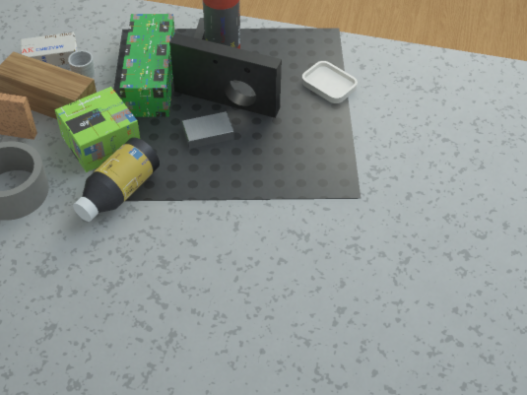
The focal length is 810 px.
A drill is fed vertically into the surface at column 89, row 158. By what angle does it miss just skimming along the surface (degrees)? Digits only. 1
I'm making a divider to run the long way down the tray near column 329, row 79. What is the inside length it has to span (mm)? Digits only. 68
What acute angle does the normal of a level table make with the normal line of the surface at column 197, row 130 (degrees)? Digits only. 0
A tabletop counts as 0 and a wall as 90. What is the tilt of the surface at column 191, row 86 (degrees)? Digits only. 90
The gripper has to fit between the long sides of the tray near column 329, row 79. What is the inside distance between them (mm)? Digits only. 49
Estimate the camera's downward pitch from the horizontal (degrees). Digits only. 51
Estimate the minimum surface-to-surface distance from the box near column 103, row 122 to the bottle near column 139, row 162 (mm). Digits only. 8
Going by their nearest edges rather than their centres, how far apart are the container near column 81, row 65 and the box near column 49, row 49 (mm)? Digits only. 8
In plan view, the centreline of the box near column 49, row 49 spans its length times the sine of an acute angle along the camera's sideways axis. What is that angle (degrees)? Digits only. 77
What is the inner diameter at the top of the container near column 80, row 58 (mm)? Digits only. 32
